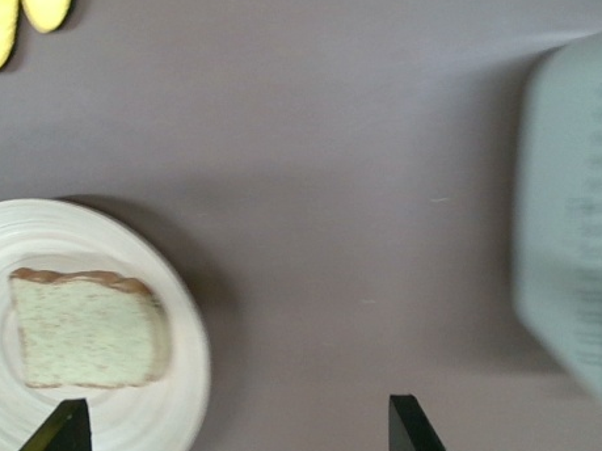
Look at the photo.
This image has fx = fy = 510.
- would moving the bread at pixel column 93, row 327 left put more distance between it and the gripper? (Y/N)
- Y.
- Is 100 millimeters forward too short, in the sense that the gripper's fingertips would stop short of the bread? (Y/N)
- Y.
